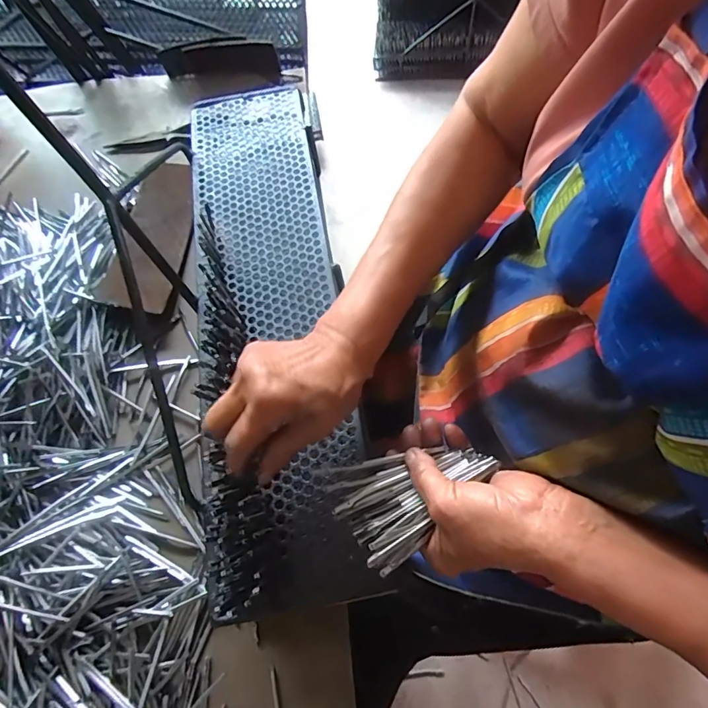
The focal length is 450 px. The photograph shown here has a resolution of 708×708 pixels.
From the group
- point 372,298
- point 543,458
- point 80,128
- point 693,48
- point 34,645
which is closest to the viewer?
point 693,48

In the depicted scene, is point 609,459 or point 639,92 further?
point 609,459

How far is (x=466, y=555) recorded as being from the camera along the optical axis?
0.946 feet

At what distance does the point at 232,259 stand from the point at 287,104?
0.820ft

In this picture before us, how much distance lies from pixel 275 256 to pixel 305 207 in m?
0.071

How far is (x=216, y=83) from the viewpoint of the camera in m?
0.766

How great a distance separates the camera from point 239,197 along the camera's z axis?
21.11 inches

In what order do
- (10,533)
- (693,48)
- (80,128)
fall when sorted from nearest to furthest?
(693,48)
(10,533)
(80,128)

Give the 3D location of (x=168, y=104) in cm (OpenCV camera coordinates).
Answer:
(-29.9, -40.2, 72.9)

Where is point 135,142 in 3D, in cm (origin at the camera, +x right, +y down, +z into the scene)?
(-33.6, -32.5, 69.3)

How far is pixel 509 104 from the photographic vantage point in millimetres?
295

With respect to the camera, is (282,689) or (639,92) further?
(282,689)

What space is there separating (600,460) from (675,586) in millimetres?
73

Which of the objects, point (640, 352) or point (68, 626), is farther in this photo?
point (68, 626)

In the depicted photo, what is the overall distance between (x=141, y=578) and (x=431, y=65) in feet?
5.218

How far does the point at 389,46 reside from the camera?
143.4 centimetres

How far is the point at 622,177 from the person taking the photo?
203 mm

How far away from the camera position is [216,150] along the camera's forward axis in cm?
56.9

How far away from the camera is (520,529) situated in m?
0.267

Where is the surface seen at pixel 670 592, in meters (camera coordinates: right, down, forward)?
(0.170, 0.128, 0.243)

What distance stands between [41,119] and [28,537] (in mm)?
382

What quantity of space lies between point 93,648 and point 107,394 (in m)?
0.251

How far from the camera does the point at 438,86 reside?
1.475 meters
